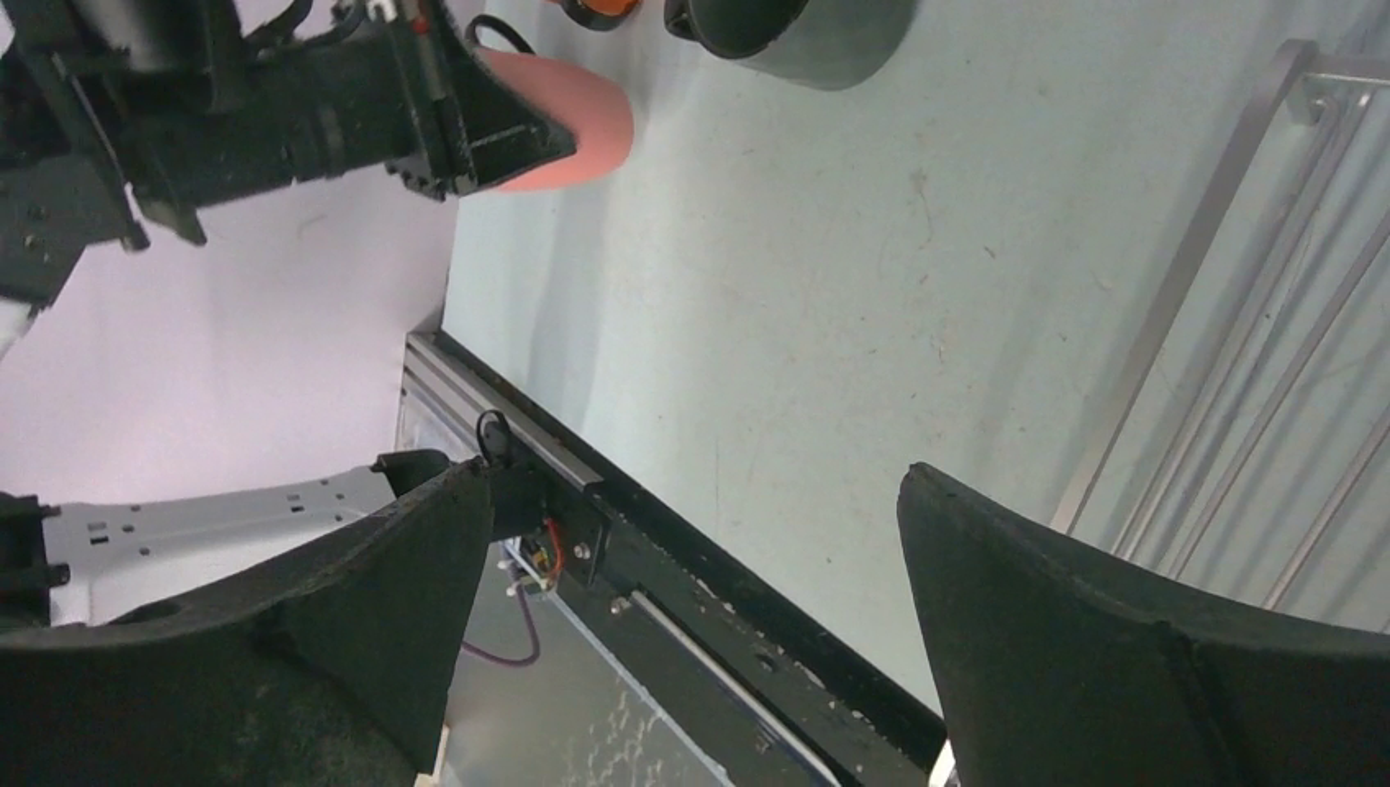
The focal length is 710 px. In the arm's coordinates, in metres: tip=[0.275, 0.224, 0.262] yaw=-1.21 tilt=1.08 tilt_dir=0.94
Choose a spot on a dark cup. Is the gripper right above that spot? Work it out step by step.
Dark cup: pixel (818, 41)
Where the gripper would land: (1082, 406)
Offset right in the picture ≈ -0.100 m
Offset up in the picture ≈ 0.172 m
Picture right, in the arm's axes = (cos(yaw), sin(yaw)) = (cos(-1.21), sin(-1.21)) = (0.353, -0.936)
Picture up, in the arm's axes = (-sin(yaw), cos(yaw)) = (0.936, 0.353)
Move = offset right * picture right + offset up * picture up = -0.100 * (0.353, -0.936) + 0.172 * (0.936, 0.353) = (0.126, 0.154) m
Target = tip + move = (0.275, 0.224) + (0.126, 0.154) = (0.401, 0.378) m
Length of the move = sqrt(0.126^2 + 0.154^2) = 0.199 m
Lined up (within 0.02 m)? 0.199 >= 0.02, so no
